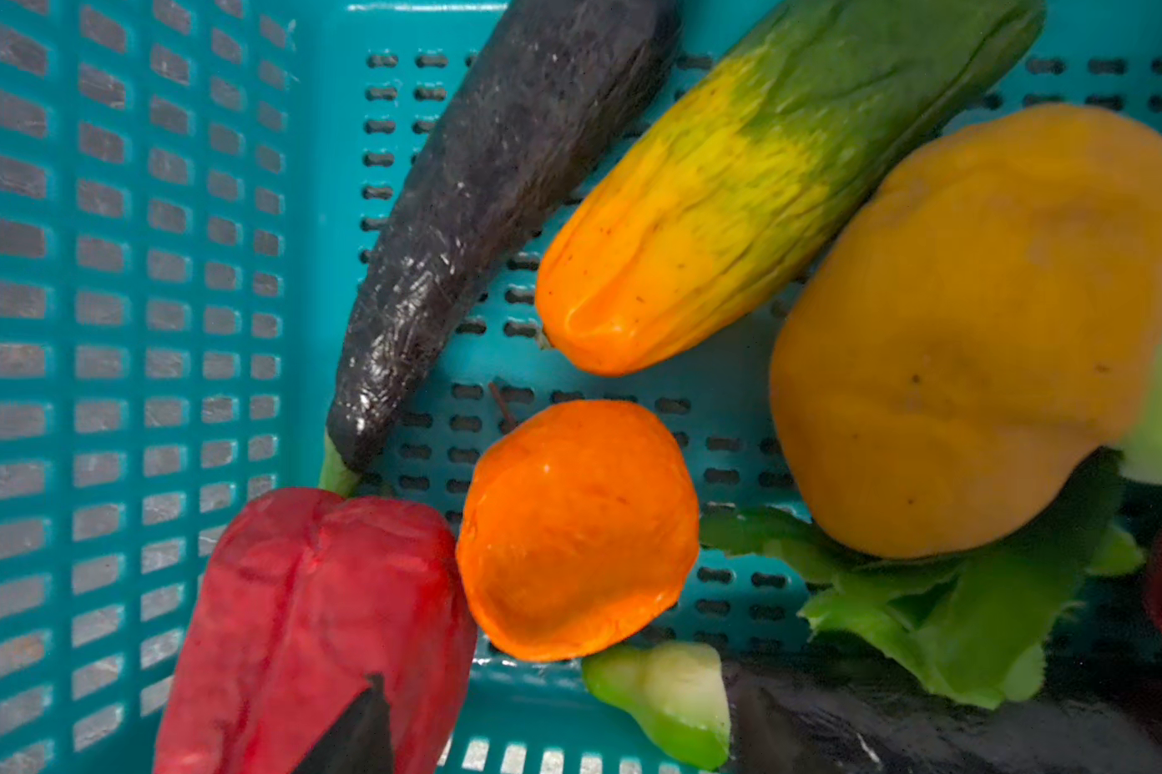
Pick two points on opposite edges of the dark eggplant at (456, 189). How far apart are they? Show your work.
Real span ≈ 3.4 cm
Endpoints: (411, 161), (534, 237)
Span in the image = √((534 - 411)² + (237 - 161)²) = 145 px
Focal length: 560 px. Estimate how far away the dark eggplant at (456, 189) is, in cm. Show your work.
Depth = focal length × real span / span in the image = 560 × 3.4 / 145 = 13.1 cm
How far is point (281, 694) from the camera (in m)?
0.106
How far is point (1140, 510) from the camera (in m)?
0.142
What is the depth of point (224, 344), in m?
0.145
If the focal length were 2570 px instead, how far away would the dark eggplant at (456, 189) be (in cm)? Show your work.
Depth = focal length × real span / span in the image = 2570 × 3.4 / 145 = 60.3 cm
